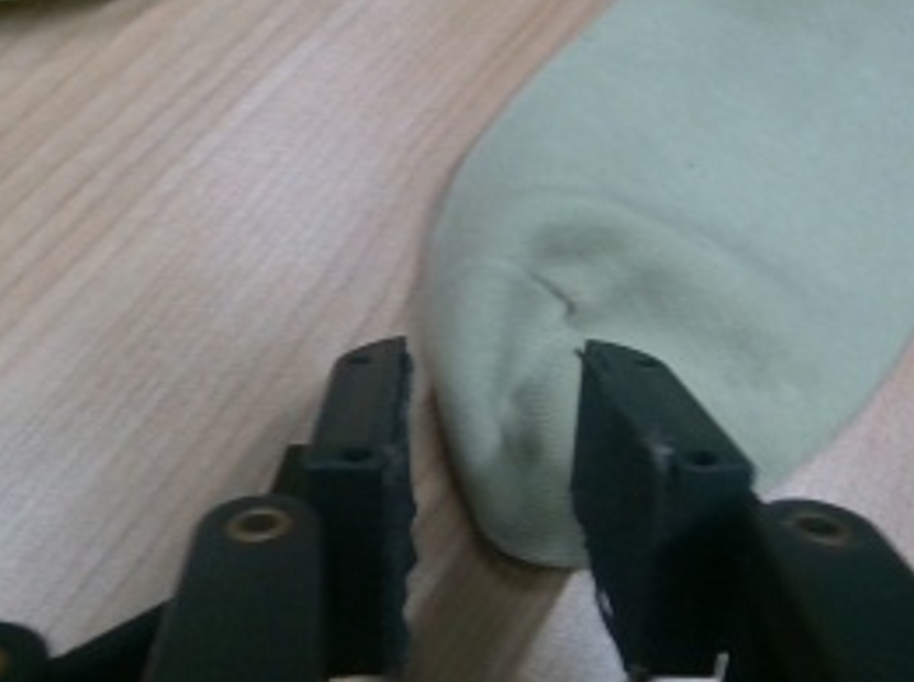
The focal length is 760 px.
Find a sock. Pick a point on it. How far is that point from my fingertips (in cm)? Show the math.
Where the fingertips would meet: at (488, 432), depth ≈ 11.4 cm
Sock: at (719, 190), depth ≈ 13.5 cm
Forward = object depth − fingertip depth = 13.5 − 11.4 = 2.1 cm
Right of the fingertips ≈ 4.3 cm
Down from the fingertips ≈ -4.2 cm
Straight-line distance = √(forward² + right² + down²) = √(2.1² + 4.3² + (-4.2)²) = 6.4 cm
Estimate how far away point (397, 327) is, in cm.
12.0
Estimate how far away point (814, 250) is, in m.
0.132
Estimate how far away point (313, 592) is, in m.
0.061
